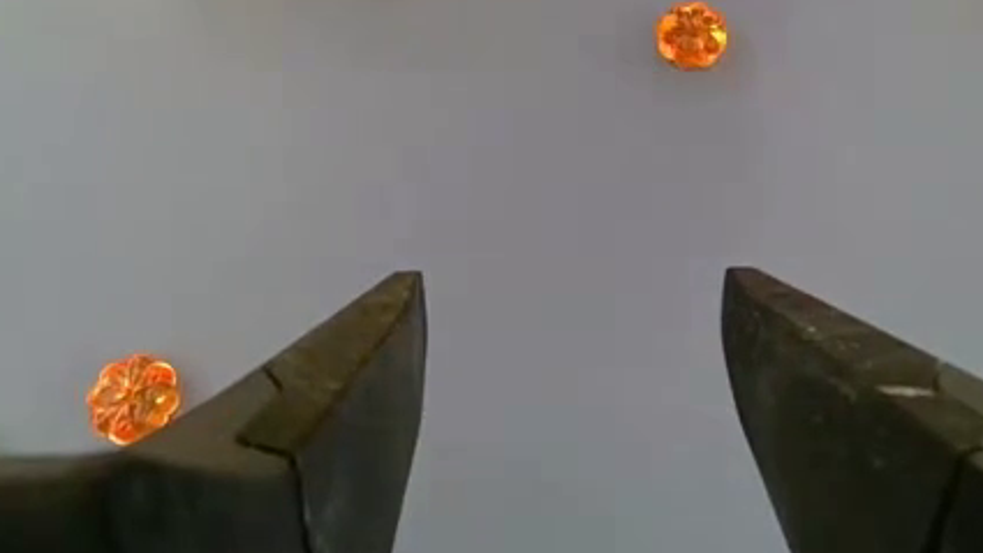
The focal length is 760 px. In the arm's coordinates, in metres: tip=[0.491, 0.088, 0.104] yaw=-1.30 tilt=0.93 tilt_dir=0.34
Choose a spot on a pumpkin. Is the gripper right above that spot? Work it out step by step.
Pumpkin: at (690, 35)
Going straight down, the gripper lands at: (574, 472)
Error right in the picture ~ 0.044 m
Error up in the picture ~ 0.135 m
Picture right, in the arm's axes = (cos(yaw), sin(yaw)) = (cos(-1.30), sin(-1.30)) = (0.267, -0.964)
Picture up, in the arm's axes = (-sin(yaw), cos(yaw)) = (0.964, 0.267)
Move = error right * picture right + error up * picture up = 0.044 * (0.267, -0.964) + 0.135 * (0.964, 0.267) = (0.142, -0.006) m
Goal = tip + move = (0.491, 0.088) + (0.142, -0.006) = (0.633, 0.082) m
Length of the move = sqrt(0.142**2 + (-0.006)**2) = 0.142 m
Lined up (within 0.02 m)? 0.142 >= 0.02, so no
